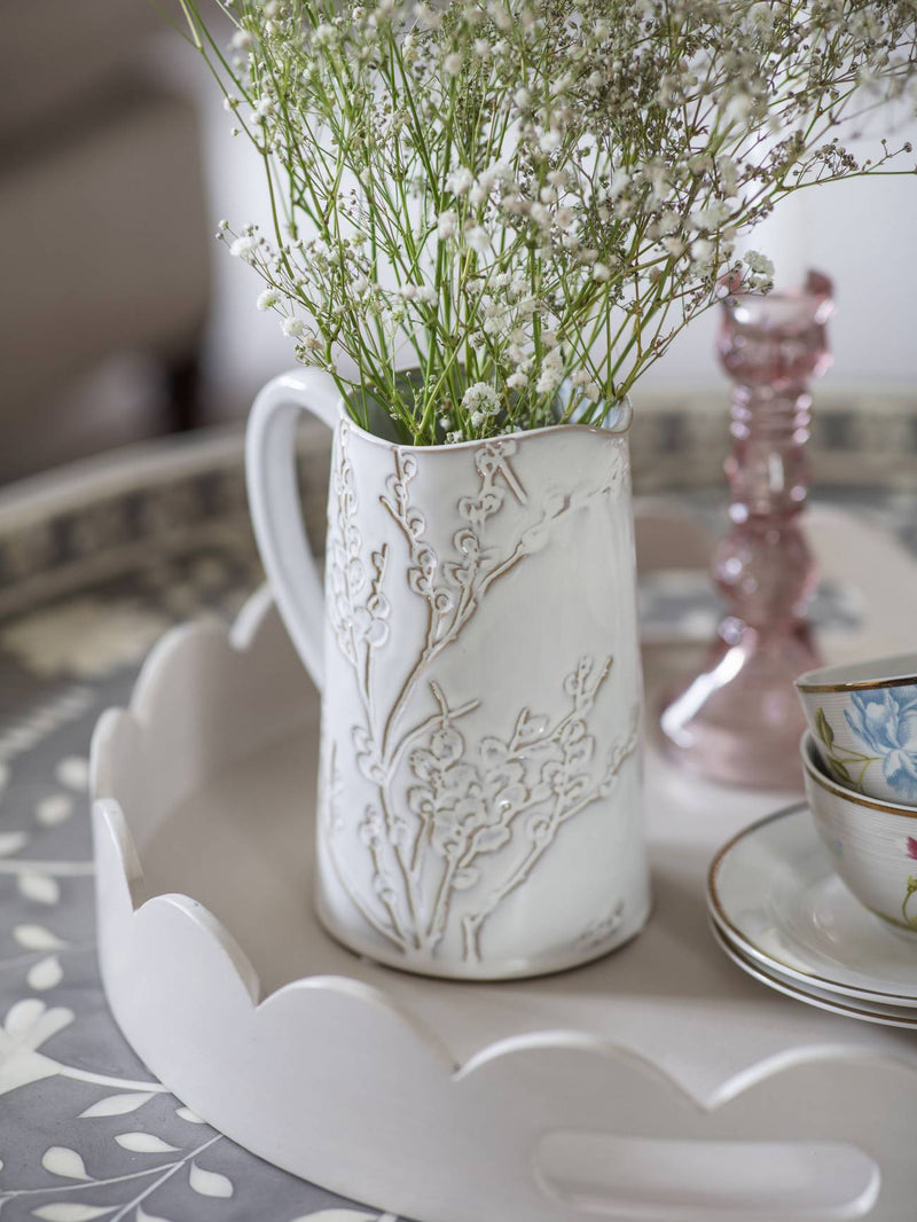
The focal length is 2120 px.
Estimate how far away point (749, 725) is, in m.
0.849
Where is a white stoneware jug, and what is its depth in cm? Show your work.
Position in the image: (468, 688)
Edge pixels: (326, 375), (520, 972)
Size in the image = sqrt((520 - 326)^2 + (972 - 375)^2) = 628 px
True size: about 20.4 cm
Depth = focal length * true size / size in the image = 2120 * 20.4 / 628 = 68.9 cm
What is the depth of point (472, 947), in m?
0.705
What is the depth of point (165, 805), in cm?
82.8
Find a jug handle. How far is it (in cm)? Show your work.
Position in the image: (288, 503)
Edge pixels: (282, 374), (319, 689)
Size in the image = sqrt((319 - 282)^2 + (689 - 374)^2) = 317 px
True size: about 11.5 cm
Depth = focal length * true size / size in the image = 2120 * 11.5 / 317 = 76.9 cm
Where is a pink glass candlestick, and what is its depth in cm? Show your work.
Position in the image: (759, 550)
Edge pixels: (737, 781), (810, 272)
Size in the image = sqrt((810 - 737)^2 + (781 - 272)^2) = 514 px
True size: about 20.7 cm
Depth = focal length * true size / size in the image = 2120 * 20.7 / 514 = 85.4 cm
